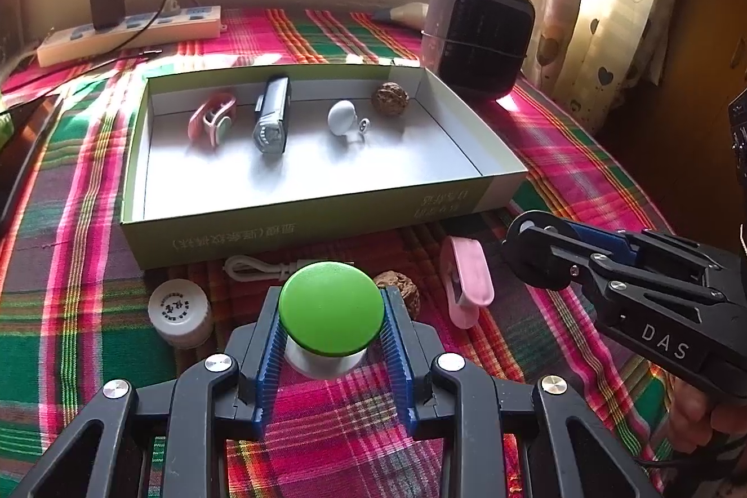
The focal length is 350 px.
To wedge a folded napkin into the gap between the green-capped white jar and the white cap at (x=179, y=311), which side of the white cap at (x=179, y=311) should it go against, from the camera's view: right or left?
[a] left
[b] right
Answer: b
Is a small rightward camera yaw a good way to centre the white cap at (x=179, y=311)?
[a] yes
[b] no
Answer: b
